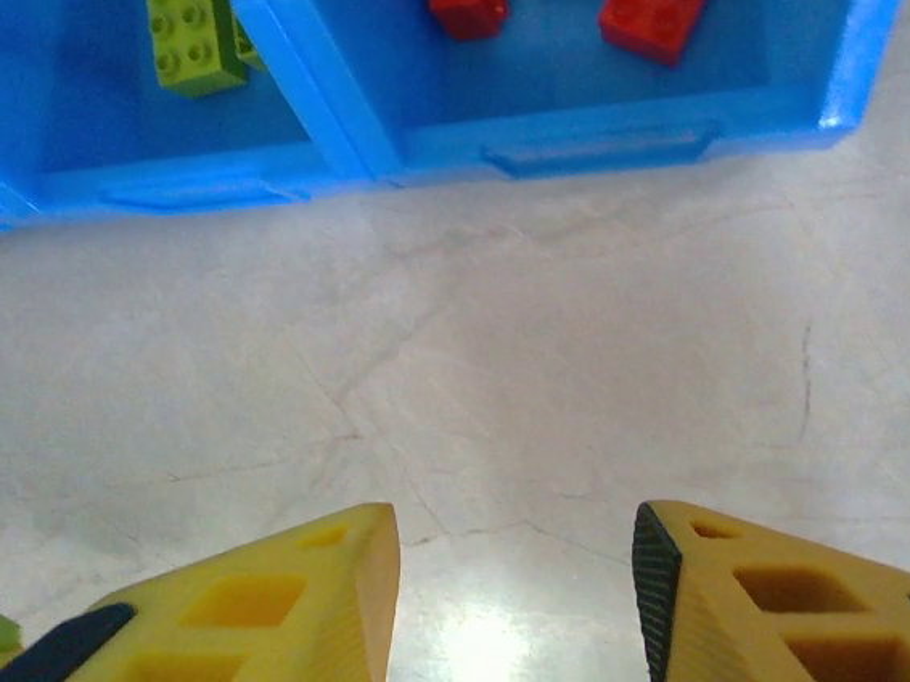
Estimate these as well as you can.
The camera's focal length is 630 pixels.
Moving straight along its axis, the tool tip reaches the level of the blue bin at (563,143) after 0.133m.
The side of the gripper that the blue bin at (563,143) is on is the right.
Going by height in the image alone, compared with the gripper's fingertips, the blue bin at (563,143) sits higher.
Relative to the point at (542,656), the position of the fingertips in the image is higher.
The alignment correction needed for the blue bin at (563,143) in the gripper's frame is 0.016m right and 0.028m up.
